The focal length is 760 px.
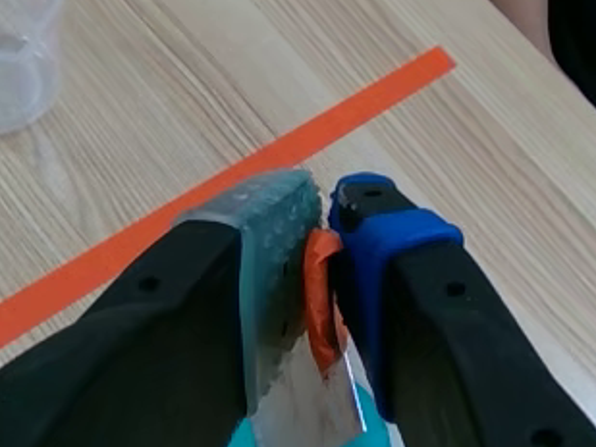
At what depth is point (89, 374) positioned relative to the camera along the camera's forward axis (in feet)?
0.246

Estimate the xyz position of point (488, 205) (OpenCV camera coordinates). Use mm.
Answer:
(117, -11, 454)

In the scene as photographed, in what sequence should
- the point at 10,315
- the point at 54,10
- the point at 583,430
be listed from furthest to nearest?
the point at 10,315 > the point at 54,10 > the point at 583,430

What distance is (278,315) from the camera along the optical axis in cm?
11.8

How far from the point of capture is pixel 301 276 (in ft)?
0.407

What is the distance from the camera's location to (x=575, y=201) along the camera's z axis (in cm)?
46.6

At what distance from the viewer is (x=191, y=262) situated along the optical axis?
96mm

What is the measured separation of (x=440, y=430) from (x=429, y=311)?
0.013m

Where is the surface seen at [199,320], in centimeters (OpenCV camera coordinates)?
(-1.2, 1.2, 9.4)

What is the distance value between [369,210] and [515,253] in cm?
35.4

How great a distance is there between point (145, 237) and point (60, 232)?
0.138 ft

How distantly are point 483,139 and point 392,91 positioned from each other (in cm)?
6.6

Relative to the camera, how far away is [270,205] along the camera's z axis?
11.4cm

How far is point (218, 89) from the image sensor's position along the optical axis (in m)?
0.458

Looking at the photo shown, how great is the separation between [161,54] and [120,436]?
407 millimetres

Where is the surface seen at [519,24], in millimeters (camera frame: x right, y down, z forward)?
(193, -175, 635)

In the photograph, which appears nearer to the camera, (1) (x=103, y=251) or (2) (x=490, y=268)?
(1) (x=103, y=251)

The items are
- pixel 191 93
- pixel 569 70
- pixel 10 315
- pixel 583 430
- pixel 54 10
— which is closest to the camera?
pixel 583 430

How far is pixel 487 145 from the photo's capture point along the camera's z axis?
0.473 metres

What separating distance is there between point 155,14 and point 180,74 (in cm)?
4.7

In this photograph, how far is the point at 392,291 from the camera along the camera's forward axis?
0.099 metres

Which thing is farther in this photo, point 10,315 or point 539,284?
point 539,284

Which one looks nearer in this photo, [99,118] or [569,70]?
[99,118]
